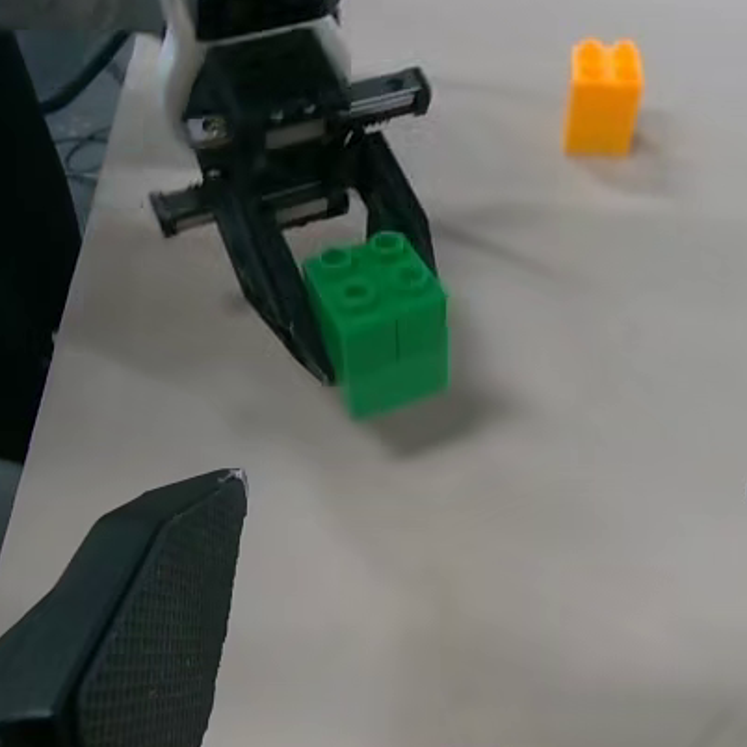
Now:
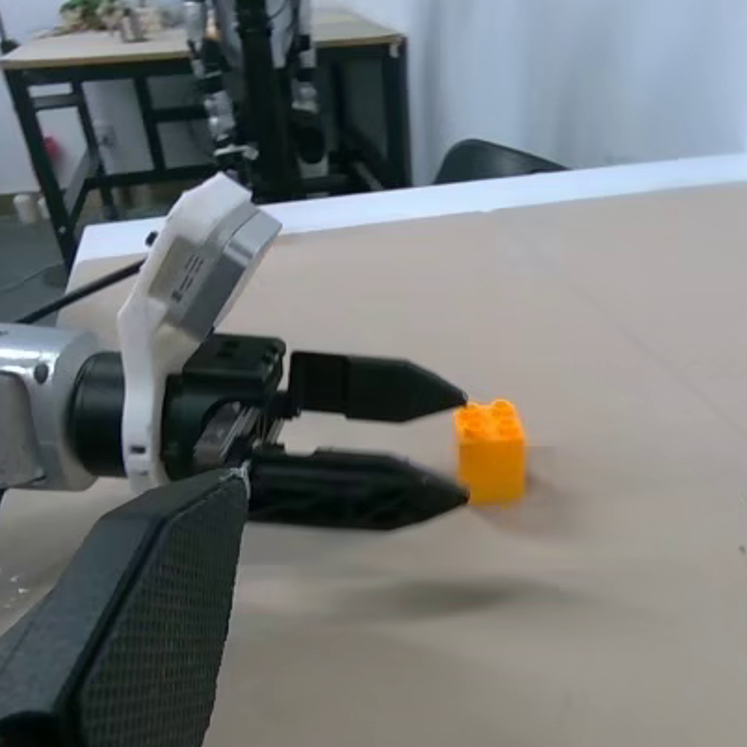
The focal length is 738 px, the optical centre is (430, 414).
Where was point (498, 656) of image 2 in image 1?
[571, 287]
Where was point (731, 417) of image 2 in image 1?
out of view
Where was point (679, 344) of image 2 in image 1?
out of view
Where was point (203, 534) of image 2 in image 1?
on the gripper
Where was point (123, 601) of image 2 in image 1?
on the gripper
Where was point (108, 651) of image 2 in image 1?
on the gripper
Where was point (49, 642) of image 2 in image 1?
on the gripper
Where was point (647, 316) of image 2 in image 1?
out of view
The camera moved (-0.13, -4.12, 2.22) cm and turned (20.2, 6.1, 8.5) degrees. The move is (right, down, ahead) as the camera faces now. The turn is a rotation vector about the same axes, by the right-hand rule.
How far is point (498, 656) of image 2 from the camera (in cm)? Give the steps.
In image 1: (571, 287)
Lens distortion: small
Without the rotation = (571, 287) rotated by (-20.2, -6.1, -8.5) degrees = (490, 536)
Disparity in y = 536 − 656 = -120 px
Pixels from centre = 536 − 414 = 122 px
Depth = (focal length × move down − pixels from centre × move ahead) / disparity = (738 × (-4.12) − 122 × 2.22) / (-120) = (-3040.56 − 270.84) / (-120) = -3311.4 / (-120) = 27.6 cm
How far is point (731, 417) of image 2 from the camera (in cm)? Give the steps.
In image 1: out of view, so can't triangulate
Depth ≈ 40.0 cm
